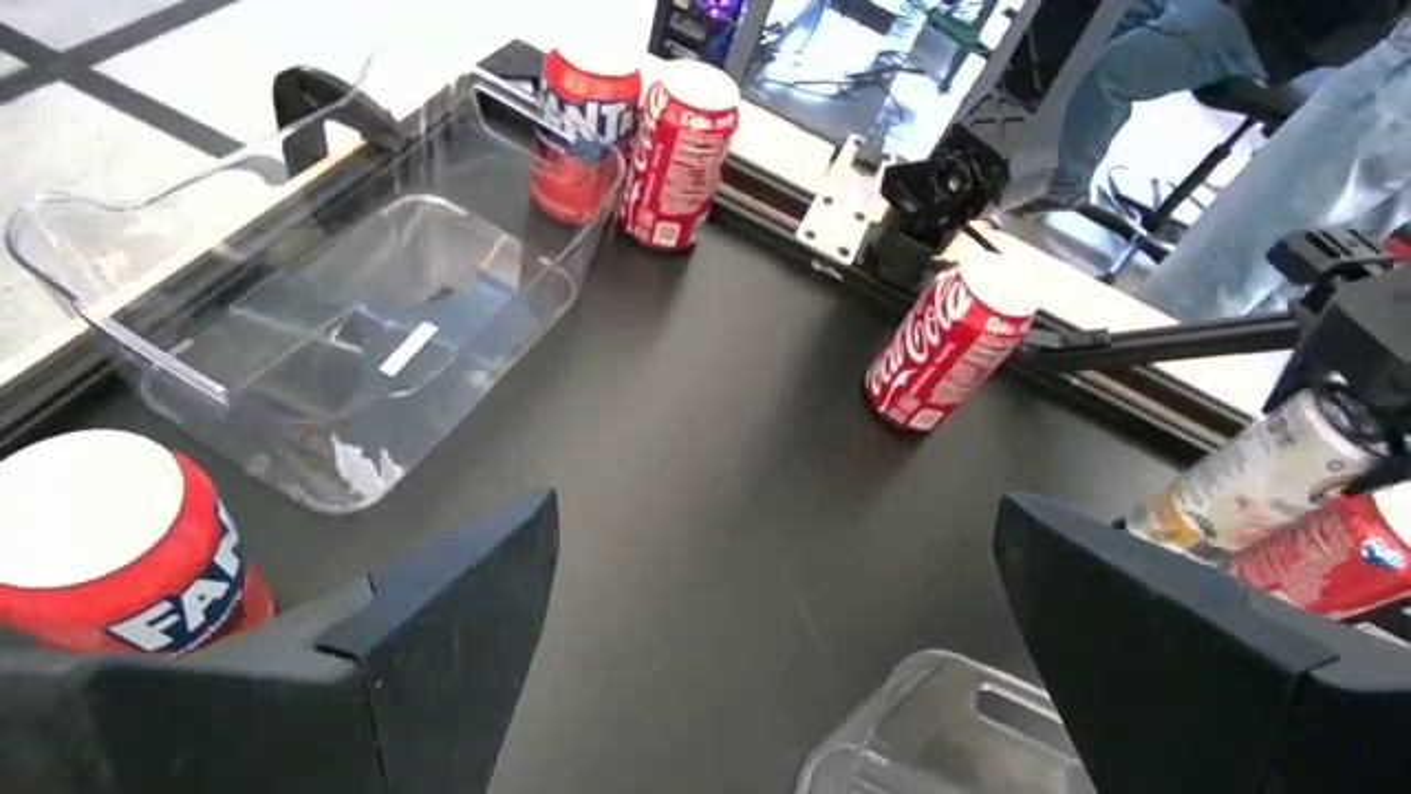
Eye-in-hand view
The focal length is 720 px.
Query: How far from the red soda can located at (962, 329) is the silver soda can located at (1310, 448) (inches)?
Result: Approx. 7.7 inches
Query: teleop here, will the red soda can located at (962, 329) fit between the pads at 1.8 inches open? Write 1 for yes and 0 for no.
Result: 0
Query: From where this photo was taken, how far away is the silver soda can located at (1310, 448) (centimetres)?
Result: Approx. 38.9 centimetres
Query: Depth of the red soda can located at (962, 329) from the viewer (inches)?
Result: Approx. 16.8 inches
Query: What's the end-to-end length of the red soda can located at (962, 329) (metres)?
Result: Approx. 0.125 metres
